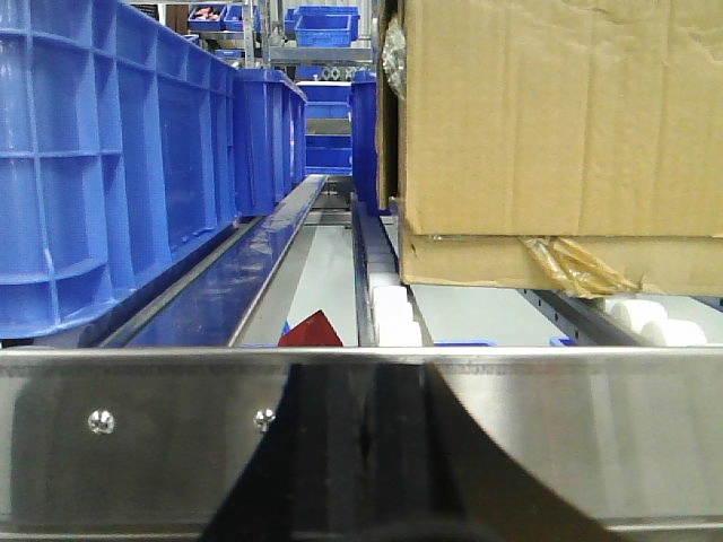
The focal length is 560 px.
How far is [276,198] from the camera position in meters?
0.707

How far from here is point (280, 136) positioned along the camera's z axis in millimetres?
745

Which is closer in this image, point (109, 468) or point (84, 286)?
point (109, 468)

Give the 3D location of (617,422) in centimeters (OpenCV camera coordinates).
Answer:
(9.8, 6.5, 21.1)

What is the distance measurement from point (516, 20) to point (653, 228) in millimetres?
143

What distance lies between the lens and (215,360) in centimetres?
20.6

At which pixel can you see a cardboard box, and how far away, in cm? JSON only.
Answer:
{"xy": [554, 136], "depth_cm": 31.5}

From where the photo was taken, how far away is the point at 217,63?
20.73 inches

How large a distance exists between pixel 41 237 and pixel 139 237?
0.079 metres

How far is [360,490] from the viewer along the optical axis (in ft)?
0.242

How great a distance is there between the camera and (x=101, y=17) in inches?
10.74

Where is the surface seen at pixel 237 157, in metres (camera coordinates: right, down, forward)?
(-0.140, -0.110, 0.642)

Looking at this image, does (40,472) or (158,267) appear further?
(158,267)

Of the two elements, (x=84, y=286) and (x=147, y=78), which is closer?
(x=84, y=286)

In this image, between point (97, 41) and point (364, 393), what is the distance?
0.834ft

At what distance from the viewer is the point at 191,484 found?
0.203 m

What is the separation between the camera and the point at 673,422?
212mm

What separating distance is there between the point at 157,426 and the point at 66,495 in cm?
4.0
